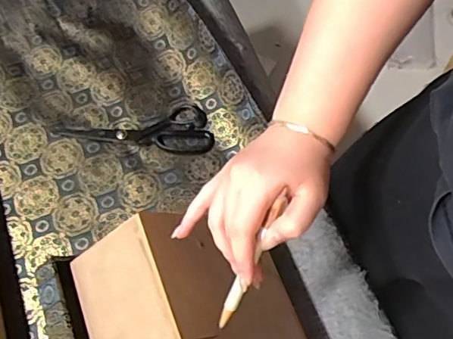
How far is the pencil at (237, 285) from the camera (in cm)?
41.0
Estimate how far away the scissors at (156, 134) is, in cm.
74.0
